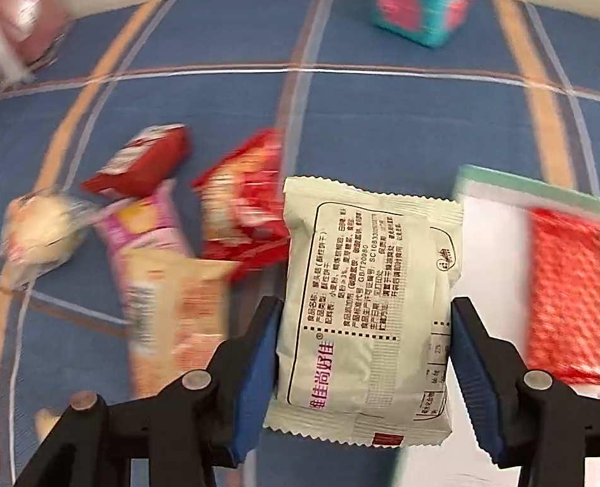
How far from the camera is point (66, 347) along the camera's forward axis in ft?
0.775

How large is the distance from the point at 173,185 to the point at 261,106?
0.300 feet

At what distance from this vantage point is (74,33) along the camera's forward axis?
40.1 centimetres

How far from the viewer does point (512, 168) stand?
24.4 cm

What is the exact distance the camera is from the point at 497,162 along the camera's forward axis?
0.809 ft

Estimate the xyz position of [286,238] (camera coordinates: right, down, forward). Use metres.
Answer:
(-0.007, -0.002, 0.207)

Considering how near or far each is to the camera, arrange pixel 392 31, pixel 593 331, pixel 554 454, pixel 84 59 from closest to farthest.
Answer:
1. pixel 554 454
2. pixel 593 331
3. pixel 392 31
4. pixel 84 59

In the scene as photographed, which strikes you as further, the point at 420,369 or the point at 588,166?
the point at 588,166

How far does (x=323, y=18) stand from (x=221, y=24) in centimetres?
10.7

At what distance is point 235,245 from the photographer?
0.732 feet

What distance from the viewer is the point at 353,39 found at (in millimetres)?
315

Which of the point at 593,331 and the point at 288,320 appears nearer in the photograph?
the point at 288,320

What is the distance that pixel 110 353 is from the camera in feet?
0.760

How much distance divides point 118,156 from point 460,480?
11.85 inches

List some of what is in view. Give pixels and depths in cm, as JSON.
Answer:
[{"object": "cream packet", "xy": [371, 317], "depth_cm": 10.7}]

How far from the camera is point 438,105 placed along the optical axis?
273 millimetres

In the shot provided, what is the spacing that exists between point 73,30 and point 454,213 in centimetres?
53.9

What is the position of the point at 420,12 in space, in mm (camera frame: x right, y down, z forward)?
(97, -195, 277)
